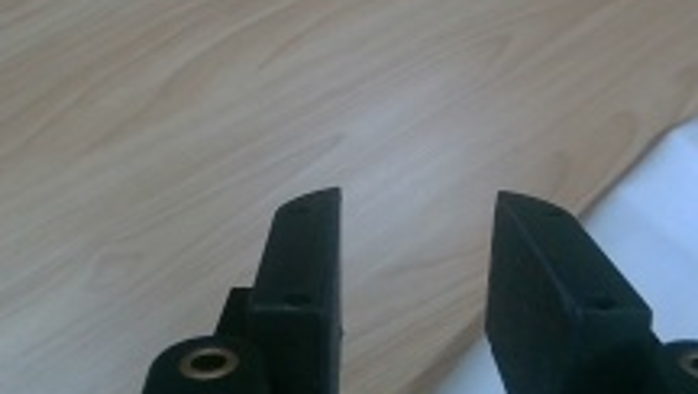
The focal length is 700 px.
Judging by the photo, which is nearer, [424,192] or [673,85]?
[424,192]

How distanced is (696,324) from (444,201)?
10.4 centimetres

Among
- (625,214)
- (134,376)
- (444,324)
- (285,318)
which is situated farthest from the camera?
(625,214)

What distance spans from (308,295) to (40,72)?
24.5cm

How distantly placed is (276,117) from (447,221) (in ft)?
0.266

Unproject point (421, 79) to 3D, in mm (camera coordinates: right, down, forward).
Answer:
(32, -52, 307)

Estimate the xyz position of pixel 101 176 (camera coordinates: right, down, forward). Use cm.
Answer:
(-9.4, -0.8, 26.5)

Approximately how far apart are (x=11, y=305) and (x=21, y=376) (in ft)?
0.083

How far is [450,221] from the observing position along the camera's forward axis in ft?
0.898

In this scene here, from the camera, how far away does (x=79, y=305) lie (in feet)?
0.788

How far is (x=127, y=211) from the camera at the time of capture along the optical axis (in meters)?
0.259

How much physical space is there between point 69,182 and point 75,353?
2.61 inches

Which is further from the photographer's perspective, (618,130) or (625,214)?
(618,130)

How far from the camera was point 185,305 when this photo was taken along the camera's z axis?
24.5 centimetres

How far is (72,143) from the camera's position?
10.65 inches

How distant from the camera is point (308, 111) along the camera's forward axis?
291mm

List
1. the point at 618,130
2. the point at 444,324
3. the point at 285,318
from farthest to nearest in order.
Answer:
the point at 618,130
the point at 444,324
the point at 285,318

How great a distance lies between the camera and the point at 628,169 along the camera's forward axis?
294mm

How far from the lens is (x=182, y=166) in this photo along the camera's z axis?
27.2 cm

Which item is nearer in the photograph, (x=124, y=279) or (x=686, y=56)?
(x=124, y=279)

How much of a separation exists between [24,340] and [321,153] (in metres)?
0.127

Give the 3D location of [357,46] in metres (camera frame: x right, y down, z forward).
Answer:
(0.003, -0.067, 0.311)

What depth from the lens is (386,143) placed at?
11.33 inches
